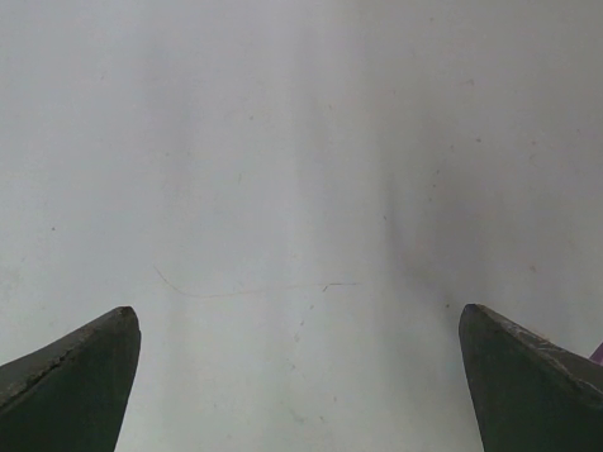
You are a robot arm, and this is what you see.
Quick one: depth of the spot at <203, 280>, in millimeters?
438 millimeters.
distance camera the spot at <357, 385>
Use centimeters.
40.5 centimeters.
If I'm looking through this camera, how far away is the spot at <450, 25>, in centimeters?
58.8 centimeters.
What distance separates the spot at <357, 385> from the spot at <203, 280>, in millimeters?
147 millimeters.
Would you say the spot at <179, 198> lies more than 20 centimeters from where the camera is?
Yes.
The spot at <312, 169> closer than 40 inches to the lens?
Yes.
